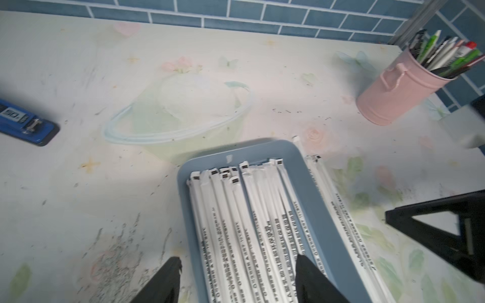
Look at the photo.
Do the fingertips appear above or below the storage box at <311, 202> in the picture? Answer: below
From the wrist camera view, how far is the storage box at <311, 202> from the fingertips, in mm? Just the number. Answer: 190
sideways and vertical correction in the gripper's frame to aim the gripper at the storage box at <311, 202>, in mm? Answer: 109 right; 75 down
